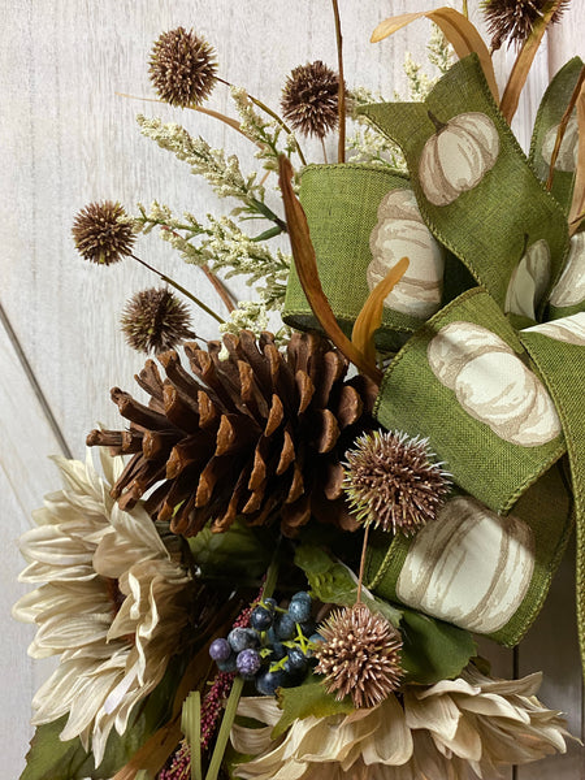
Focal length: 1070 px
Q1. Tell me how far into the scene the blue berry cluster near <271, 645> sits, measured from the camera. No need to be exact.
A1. about 17 in

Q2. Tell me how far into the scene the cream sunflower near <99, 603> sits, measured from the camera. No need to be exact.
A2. about 18 in

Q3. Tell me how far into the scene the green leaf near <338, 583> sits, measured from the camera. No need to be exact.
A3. about 17 in

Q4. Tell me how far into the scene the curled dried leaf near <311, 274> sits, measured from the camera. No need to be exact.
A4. about 15 in

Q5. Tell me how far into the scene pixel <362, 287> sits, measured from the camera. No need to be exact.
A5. about 16 in

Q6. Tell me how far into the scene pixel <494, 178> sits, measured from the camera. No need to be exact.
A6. about 17 in

